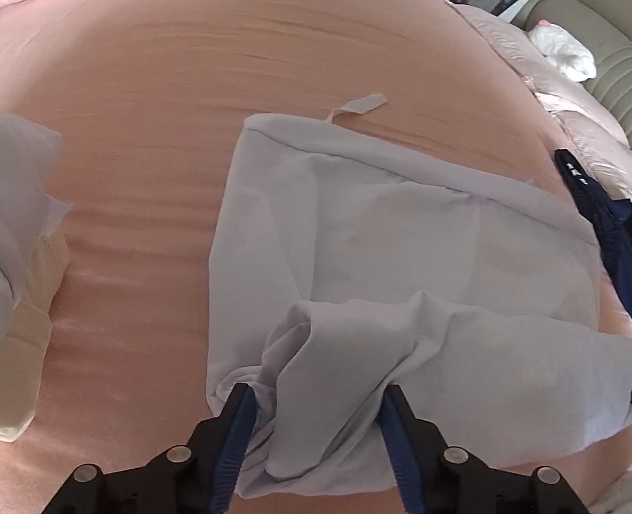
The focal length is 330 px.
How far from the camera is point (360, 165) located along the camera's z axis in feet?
0.768

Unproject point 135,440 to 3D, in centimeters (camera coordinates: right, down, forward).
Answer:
(-8.9, 8.5, 12.3)

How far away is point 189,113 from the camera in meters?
0.238

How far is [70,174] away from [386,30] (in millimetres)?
518

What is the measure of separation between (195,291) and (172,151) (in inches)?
4.40

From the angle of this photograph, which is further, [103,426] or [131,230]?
[131,230]

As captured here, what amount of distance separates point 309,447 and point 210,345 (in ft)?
0.232

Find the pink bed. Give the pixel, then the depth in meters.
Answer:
(161, 75), 0.259 meters

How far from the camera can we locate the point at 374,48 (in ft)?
1.286

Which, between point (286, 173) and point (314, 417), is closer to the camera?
point (314, 417)

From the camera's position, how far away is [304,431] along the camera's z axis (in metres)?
0.108

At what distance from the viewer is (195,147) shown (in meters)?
0.219

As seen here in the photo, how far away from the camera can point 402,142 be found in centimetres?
28.3

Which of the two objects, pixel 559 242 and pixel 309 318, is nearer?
pixel 309 318

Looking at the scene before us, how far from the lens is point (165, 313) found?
0.520 ft

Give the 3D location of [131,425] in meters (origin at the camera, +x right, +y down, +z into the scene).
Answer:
(-0.091, 0.078, 0.126)

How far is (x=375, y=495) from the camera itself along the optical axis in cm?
13.6

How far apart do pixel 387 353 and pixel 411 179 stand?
6.54 inches
